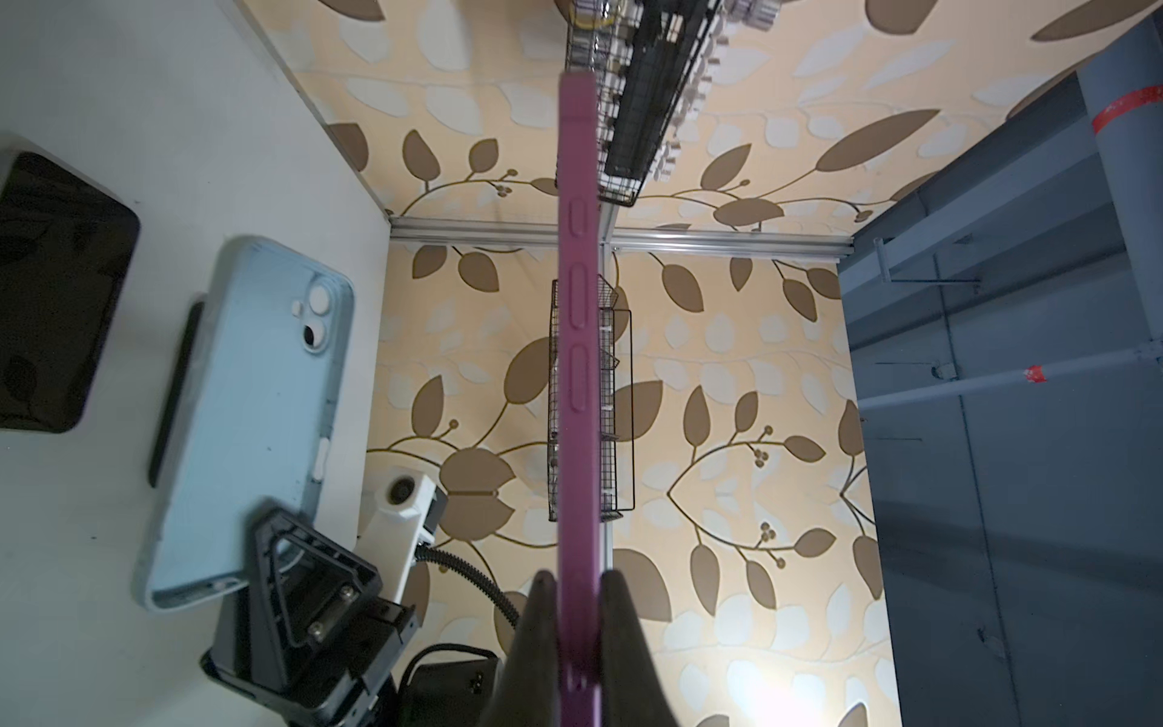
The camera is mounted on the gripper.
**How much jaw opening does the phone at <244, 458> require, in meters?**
It's about 0.072 meters across.

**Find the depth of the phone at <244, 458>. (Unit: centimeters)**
Roughly 18.6 centimeters.

